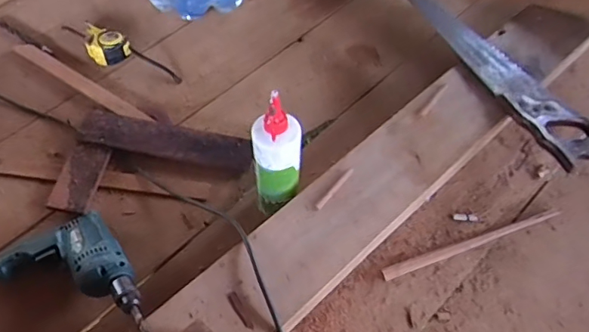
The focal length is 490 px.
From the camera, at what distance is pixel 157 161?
81.5 cm

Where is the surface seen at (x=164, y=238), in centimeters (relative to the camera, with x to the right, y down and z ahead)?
(-20.6, 11.5, 75.6)

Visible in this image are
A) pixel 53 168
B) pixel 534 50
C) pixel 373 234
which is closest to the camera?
pixel 373 234

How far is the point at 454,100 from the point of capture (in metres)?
0.82

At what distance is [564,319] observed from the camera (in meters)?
0.71

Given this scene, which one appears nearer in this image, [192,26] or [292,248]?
[292,248]

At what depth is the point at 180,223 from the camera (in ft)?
2.52

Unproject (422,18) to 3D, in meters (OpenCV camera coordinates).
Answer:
(0.232, -0.268, 0.940)

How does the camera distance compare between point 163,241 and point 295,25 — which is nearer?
point 163,241

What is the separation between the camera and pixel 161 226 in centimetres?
76.7

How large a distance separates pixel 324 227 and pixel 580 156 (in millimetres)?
403

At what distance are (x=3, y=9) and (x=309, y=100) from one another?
27.77 inches

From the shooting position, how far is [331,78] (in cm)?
97.4

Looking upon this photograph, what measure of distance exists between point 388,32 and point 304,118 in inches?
9.66

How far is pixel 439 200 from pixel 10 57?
0.85m

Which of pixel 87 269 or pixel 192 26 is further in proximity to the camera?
pixel 192 26

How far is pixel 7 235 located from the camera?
0.72m

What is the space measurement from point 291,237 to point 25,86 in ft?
2.02

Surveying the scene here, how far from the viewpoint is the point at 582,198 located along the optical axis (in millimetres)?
861

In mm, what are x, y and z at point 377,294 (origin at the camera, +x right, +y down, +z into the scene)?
(121, 189, 719)

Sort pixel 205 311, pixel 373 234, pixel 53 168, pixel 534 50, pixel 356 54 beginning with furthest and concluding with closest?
pixel 356 54 → pixel 534 50 → pixel 53 168 → pixel 373 234 → pixel 205 311

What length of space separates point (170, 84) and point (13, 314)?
49.0 centimetres

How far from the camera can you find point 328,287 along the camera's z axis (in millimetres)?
654
